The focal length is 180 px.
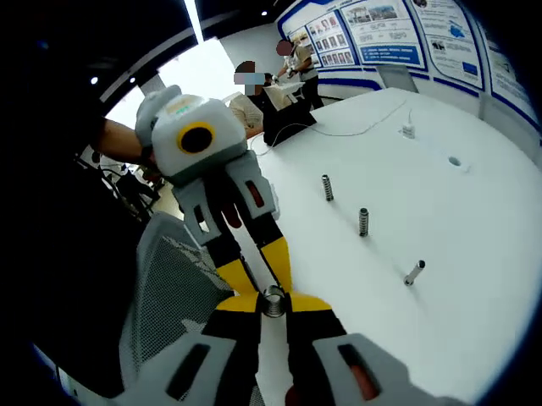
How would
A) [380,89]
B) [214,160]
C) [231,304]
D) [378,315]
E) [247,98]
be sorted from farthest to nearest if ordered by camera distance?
[380,89] → [247,98] → [378,315] → [214,160] → [231,304]

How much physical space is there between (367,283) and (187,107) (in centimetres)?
28.3

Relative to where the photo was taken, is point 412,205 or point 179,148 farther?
point 412,205

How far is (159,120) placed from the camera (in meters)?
0.09

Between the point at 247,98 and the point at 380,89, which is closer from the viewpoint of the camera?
the point at 247,98

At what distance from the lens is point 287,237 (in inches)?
12.89

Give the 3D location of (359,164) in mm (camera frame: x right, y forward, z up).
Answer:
(207, 390, 110)

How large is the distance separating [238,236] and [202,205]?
24.2 centimetres

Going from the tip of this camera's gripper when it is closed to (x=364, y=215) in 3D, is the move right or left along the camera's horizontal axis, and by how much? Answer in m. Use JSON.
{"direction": "right", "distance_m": 0.124}

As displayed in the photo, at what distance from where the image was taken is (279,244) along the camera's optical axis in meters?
0.13

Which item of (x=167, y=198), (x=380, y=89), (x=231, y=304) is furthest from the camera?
(x=167, y=198)

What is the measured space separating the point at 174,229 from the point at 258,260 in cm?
17.6

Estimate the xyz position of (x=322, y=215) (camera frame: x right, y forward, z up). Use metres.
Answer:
(0.091, 0.332, -0.011)

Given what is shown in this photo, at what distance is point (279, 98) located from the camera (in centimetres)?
105.2

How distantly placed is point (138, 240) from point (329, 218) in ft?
1.15

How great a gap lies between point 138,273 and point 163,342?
0.12 metres

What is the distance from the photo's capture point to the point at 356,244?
0.859 ft

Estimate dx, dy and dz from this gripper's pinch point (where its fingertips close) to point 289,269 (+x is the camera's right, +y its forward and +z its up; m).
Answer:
(0.007, 0.001, 0.017)

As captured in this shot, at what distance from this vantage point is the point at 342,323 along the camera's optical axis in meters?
0.19

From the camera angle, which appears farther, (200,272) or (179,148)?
(200,272)

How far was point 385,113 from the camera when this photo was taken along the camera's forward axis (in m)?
0.53

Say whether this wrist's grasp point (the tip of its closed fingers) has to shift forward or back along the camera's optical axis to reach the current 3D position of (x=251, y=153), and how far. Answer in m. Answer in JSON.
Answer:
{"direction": "forward", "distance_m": 0.030}

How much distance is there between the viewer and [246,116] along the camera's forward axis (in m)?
1.05

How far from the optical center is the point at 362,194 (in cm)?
32.6

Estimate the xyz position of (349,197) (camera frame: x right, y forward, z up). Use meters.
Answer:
(0.150, 0.334, 0.024)

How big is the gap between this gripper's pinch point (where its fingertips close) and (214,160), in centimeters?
11.6

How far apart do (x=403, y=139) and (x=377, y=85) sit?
98.16 inches
